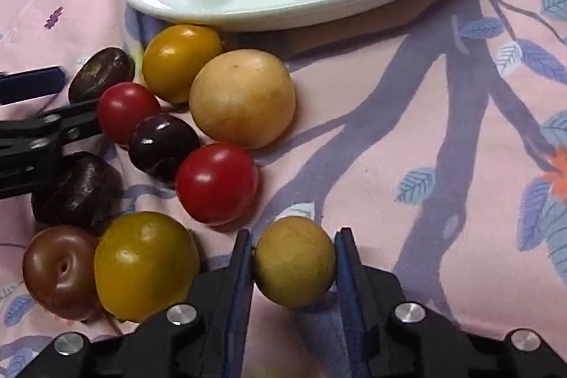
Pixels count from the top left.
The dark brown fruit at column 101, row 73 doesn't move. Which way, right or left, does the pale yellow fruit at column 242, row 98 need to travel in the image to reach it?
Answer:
Left.
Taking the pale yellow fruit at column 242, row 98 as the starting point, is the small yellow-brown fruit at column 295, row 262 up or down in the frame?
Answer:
Down.
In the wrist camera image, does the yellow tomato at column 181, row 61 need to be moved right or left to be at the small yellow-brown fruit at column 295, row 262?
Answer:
Right.
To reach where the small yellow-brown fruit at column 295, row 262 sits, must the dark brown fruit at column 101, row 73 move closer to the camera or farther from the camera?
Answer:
Closer.
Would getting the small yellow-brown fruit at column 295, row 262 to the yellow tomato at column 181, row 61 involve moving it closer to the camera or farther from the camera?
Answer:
Farther.
